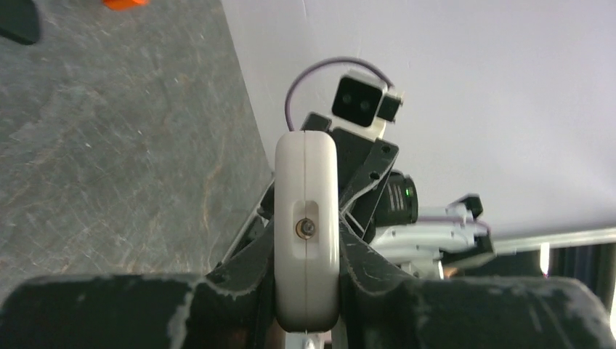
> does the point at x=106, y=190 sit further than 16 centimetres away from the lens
yep
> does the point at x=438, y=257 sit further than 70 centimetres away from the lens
nope
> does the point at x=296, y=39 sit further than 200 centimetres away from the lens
nope
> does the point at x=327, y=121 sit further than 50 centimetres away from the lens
nope
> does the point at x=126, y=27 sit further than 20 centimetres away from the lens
yep
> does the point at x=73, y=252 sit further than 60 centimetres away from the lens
nope
